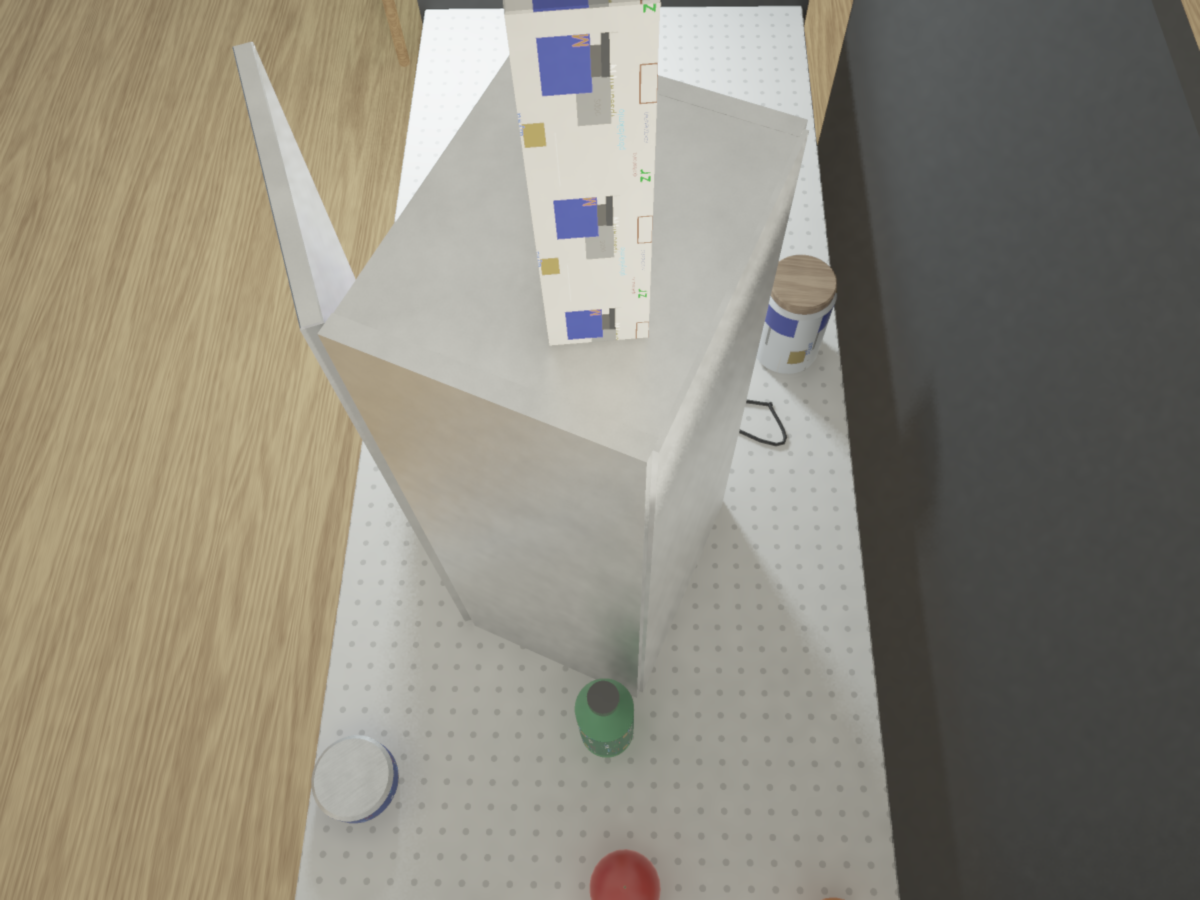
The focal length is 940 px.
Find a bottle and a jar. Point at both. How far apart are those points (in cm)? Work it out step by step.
Bottle: pixel (605, 717), depth ≈ 86.9 cm
Jar: pixel (797, 313), depth ≈ 108.3 cm
Gap in the image plane ≈ 46.4 cm
Depth gap = 108.3 − 86.9 = 21.4 cm
Distance = √(gap in the image plane² + depth gap²) = √(46.4² + 21.4²) = 51.1 cm
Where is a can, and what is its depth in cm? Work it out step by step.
Location: (355, 779)
Edges: (317, 760), (392, 798)
Size in pixels = √((392 − 317)² + (798 − 760)²) = 84 px
True size ≈ 8.9 cm
Depth = focal length × true size ÷ size in pixels = 940 × 8.9 ÷ 84 = 99.6 cm
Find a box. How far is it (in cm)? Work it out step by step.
Location: (589, 157)
Edges: (526, 172), (653, 172)
Size in pixels = 653 − 526 = 127 px
True size ≈ 5.4 cm
Depth = focal length × true size ÷ size in pixels = 940 × 5.4 ÷ 127 = 40.0 cm
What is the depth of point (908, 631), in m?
1.194
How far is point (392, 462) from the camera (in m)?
0.672
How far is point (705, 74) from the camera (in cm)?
144.2
